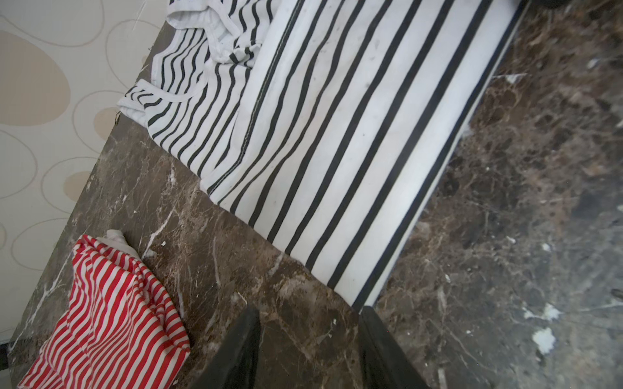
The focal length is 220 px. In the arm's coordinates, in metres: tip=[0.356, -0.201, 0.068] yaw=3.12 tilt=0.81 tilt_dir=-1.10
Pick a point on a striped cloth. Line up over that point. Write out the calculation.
Striped cloth: pixel (316, 141)
Where the gripper would land: (345, 296)
Offset right in the picture ≈ -0.013 m
Offset up in the picture ≈ 0.102 m
Picture right, in the arm's axes = (cos(yaw), sin(yaw)) = (cos(3.12), sin(3.12)) = (-1.000, 0.022)
Picture up, in the arm's axes = (-sin(yaw), cos(yaw)) = (-0.022, -1.000)
Move = offset right * picture right + offset up * picture up = -0.013 * (-1.000, 0.022) + 0.102 * (-0.022, -1.000) = (0.011, -0.102) m
Goal = tip + move = (0.356, -0.201) + (0.011, -0.102) = (0.367, -0.303) m
Distance to move = sqrt(0.011^2 + (-0.102)^2) = 0.103 m
Lined up before moving (within 0.02 m)? 0.103 >= 0.02, so no
